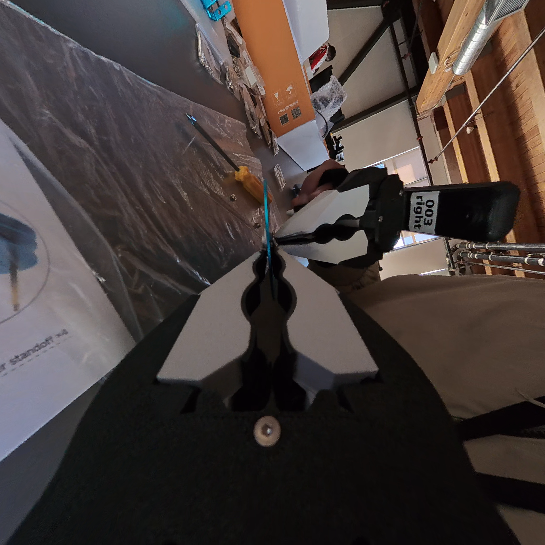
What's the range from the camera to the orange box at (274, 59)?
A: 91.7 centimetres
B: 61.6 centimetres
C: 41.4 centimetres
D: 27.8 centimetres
C
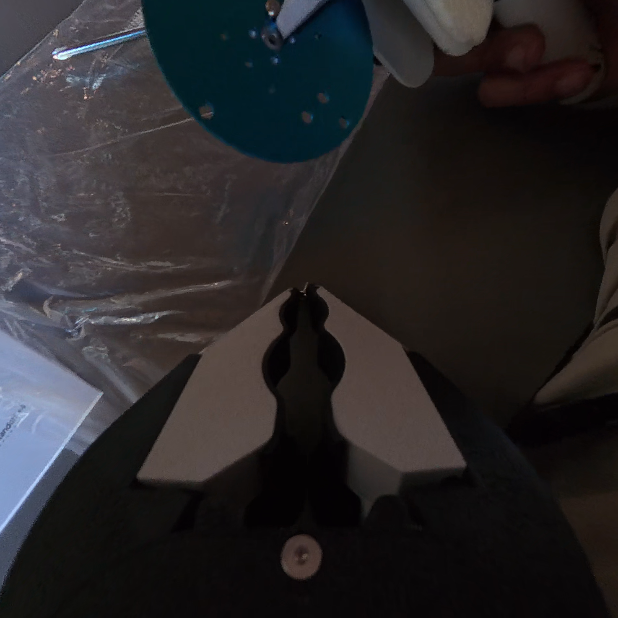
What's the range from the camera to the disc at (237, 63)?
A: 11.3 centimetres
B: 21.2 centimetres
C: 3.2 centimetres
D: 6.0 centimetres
A
